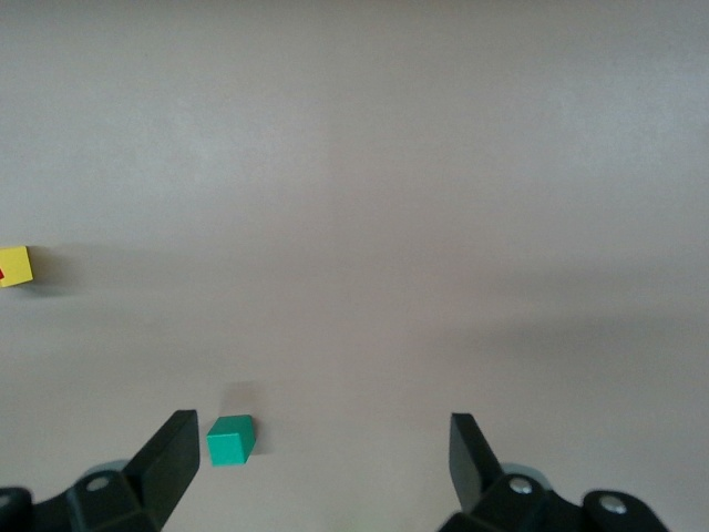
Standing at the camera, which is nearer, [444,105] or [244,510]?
[444,105]

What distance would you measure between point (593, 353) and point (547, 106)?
33.3cm

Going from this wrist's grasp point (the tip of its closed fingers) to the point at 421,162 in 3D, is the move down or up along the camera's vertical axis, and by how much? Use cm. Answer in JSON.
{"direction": "up", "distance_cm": 19.5}

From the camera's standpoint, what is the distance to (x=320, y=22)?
0.525m

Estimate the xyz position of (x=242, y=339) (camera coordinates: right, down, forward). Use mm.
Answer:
(-163, 102, 607)

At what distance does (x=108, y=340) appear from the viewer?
0.618 m

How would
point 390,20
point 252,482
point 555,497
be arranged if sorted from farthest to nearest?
point 252,482
point 390,20
point 555,497

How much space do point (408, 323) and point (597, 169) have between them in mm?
313

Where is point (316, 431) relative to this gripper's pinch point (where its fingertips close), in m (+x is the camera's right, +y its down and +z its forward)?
(-0.049, 0.181, 0.464)

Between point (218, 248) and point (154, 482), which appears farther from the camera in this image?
point (218, 248)

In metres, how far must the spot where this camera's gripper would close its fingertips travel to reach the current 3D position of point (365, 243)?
0.420

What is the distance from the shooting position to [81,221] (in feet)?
1.929

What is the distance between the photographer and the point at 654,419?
59.7 cm

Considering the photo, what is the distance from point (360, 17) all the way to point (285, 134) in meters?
0.169

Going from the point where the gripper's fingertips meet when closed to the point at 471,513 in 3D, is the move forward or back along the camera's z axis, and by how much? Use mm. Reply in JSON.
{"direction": "back", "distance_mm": 65}

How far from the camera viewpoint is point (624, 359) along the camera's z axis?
0.583m

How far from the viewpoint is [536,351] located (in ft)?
1.928

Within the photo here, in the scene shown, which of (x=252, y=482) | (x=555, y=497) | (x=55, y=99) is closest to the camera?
(x=555, y=497)

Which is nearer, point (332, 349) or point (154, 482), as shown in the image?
point (154, 482)

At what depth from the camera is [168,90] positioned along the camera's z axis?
1.804ft

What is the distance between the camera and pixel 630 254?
557 mm

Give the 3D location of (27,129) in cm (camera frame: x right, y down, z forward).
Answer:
(-44.2, -18.6, 56.9)

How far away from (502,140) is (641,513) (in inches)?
20.11

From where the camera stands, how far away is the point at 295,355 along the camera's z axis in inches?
23.90

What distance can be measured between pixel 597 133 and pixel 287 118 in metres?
0.391

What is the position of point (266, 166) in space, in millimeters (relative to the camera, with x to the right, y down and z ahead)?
(-119, -132, 561)

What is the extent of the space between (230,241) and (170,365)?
20.8cm
